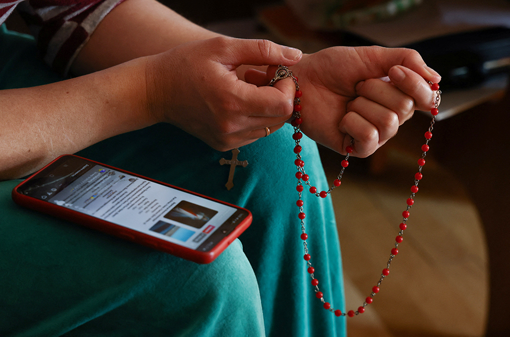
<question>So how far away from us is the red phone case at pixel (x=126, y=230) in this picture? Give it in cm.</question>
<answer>45.7 cm</answer>
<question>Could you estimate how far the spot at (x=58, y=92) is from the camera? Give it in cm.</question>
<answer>51.3 cm</answer>
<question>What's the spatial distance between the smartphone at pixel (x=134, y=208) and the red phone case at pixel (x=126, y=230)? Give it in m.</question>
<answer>0.029 m</answer>
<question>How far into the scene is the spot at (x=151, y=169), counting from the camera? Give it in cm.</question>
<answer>55.2 cm</answer>
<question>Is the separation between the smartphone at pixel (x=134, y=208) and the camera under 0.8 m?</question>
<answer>yes</answer>
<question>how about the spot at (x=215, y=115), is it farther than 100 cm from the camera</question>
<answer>no</answer>
